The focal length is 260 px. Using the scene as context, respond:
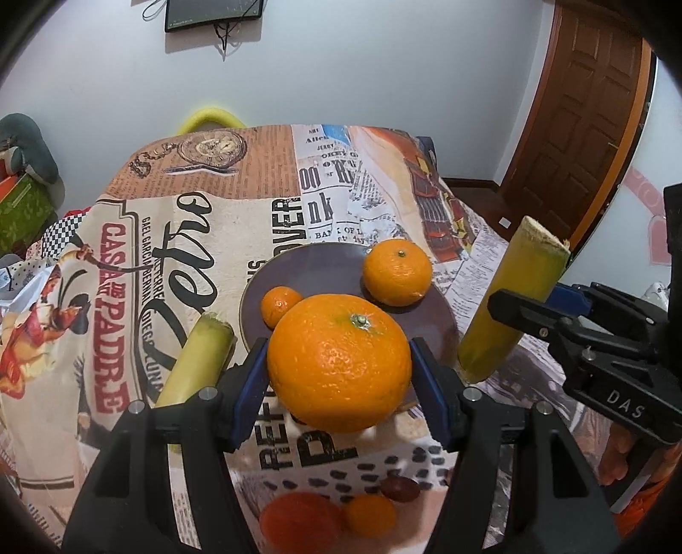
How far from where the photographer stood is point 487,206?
1696 mm

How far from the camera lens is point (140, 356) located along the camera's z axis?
169mm

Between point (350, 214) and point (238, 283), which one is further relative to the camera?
point (350, 214)

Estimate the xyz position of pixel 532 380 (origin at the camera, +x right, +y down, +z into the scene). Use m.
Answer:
(0.201, 0.112, 0.206)

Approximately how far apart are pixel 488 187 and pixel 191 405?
239.7 cm

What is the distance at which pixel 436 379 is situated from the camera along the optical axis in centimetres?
8.3

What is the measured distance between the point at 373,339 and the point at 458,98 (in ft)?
5.658

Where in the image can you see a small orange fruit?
(369,516)

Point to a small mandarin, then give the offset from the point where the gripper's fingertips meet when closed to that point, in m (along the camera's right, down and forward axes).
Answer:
[279,305], offset (-0.048, -0.011, 0.068)

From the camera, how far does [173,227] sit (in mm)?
275

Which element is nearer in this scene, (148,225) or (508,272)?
(508,272)

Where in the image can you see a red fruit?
(301, 522)

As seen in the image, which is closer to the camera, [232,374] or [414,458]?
[232,374]

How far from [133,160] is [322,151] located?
0.342 m

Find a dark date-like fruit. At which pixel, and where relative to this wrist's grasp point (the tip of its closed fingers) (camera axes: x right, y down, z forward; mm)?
[399, 488], offset (38, 107, -3)

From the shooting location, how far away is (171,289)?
0.220 m

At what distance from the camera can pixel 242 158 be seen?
1.305 feet

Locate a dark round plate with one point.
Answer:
(324, 264)

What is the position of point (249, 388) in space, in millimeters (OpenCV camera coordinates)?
(-31, 39, 79)

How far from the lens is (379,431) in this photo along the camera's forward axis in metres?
0.168

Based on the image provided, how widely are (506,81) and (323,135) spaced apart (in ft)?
5.704

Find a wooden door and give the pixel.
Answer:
(588, 107)

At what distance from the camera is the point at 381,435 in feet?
0.544
